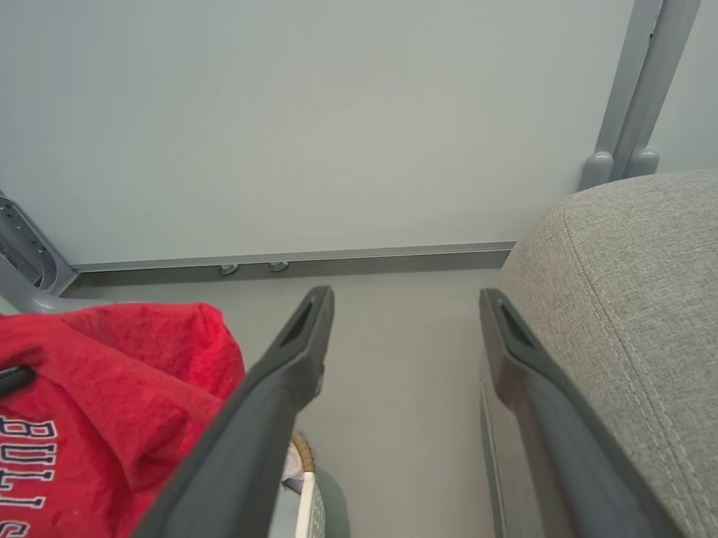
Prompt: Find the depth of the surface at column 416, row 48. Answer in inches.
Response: 17.0 in, roughly.

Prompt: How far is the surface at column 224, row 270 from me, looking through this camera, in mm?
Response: Its depth is about 789 mm.

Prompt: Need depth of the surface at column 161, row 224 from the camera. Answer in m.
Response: The camera is 0.656 m from the surface at column 161, row 224.

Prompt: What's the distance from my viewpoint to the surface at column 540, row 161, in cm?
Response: Maybe 51.0 cm.

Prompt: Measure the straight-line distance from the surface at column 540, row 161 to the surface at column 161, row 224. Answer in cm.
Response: About 62.6 cm.

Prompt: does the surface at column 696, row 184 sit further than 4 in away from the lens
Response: Yep

